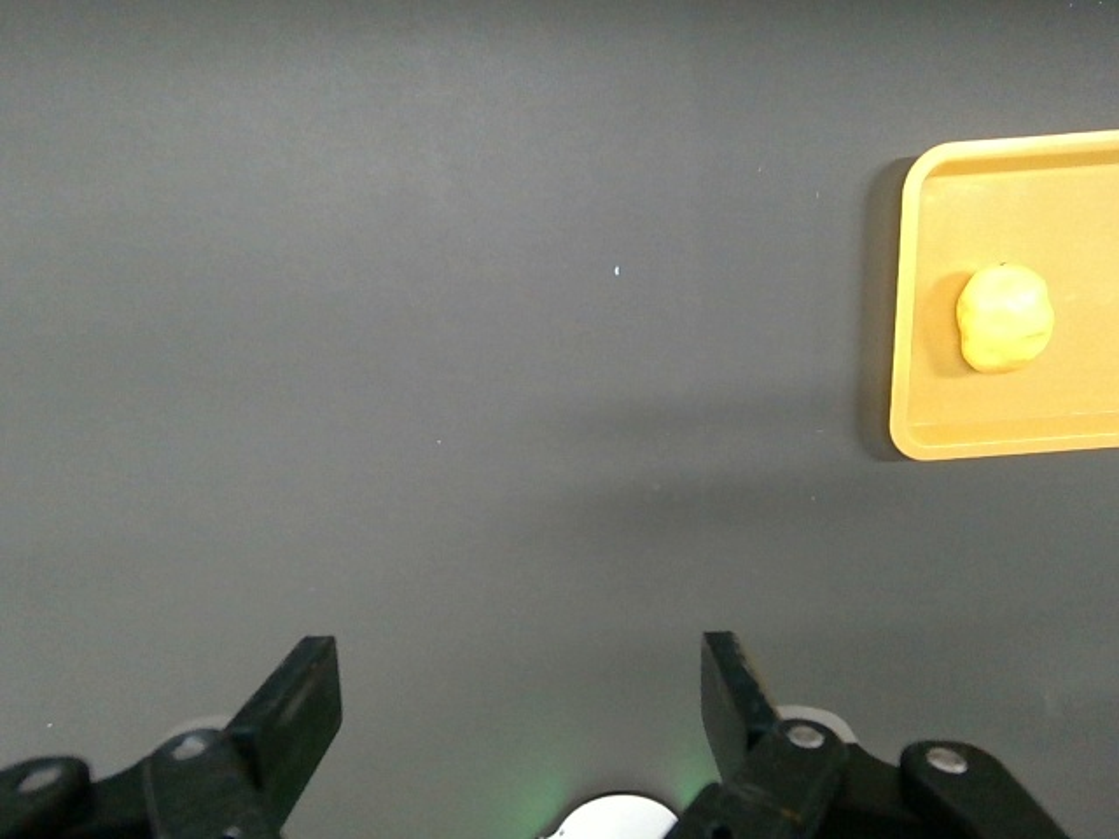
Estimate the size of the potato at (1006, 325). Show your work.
True size ≈ 9.0 cm
Edge pixels: (998, 264), (1012, 370)
Apparent size = √((1012 - 998)² + (370 - 264)²) = 107 px
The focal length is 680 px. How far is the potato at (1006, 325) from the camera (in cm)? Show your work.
Distance from the camera = focal length × true size / apparent size = 680 × 9.0 / 107 = 57.2 cm
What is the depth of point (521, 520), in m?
0.641
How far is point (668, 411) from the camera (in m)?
0.614
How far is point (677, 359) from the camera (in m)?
0.601
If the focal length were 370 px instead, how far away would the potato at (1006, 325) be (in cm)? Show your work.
Distance from the camera = focal length × true size / apparent size = 370 × 9.0 / 107 = 31.1 cm
